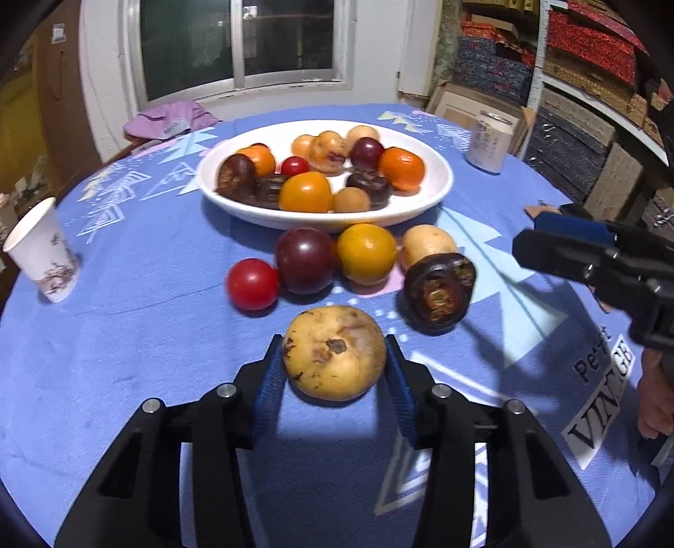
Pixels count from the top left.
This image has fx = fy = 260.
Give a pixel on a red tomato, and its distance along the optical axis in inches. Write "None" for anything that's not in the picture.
(252,283), 5.3 inches
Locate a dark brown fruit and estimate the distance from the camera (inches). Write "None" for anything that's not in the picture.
(440,292), 5.1 inches
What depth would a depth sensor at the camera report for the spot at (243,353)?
~5.2 inches
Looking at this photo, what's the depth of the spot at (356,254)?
~5.7 inches
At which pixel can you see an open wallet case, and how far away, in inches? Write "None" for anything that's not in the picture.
None
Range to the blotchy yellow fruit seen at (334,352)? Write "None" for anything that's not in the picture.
~3.8 inches
